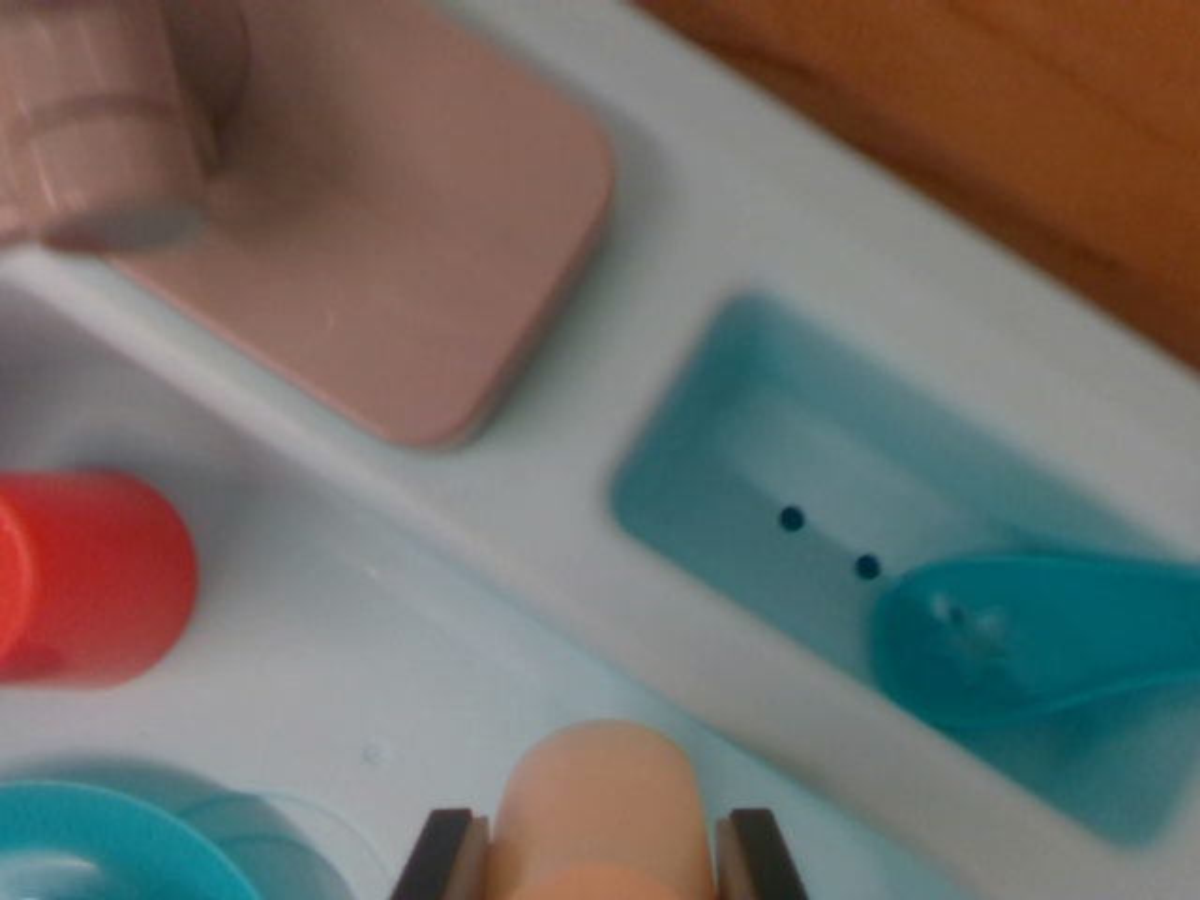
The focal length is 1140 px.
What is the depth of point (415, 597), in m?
0.219
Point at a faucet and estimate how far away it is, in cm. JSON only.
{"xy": [119, 89], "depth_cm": 11.4}
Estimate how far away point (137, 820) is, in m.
0.205
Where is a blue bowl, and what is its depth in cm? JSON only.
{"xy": [77, 842], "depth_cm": 20.8}
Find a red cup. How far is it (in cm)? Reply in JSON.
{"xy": [98, 557], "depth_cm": 18.4}
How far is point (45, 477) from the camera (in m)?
0.188
